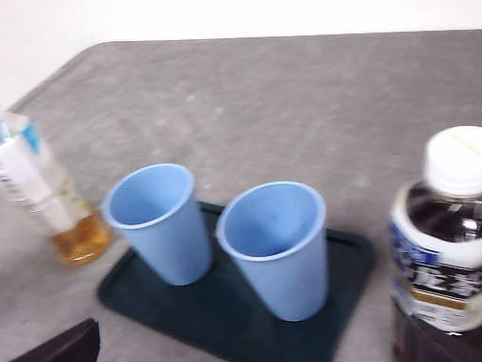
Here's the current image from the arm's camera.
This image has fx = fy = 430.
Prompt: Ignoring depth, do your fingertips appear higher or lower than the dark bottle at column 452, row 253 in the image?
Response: Lower.

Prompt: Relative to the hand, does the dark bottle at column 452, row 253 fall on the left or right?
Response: Right.

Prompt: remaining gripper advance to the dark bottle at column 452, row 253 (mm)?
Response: Around 86 millimeters.

